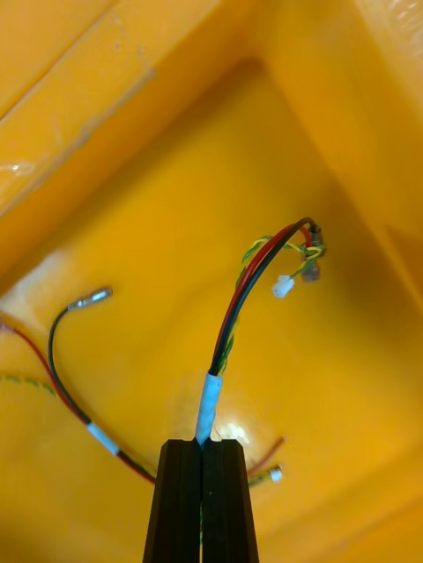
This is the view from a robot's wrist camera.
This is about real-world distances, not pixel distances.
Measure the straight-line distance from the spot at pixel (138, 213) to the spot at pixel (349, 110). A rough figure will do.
~9 cm
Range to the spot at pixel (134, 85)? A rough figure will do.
8 cm from the camera.
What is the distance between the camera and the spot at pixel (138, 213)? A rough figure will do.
Close to 16 cm.
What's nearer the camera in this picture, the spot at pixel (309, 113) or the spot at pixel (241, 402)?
Pretty sure it's the spot at pixel (309, 113).
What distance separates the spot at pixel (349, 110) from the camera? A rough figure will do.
Its depth is about 11 cm.
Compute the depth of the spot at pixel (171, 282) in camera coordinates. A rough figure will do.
Somewhere near 17 cm.
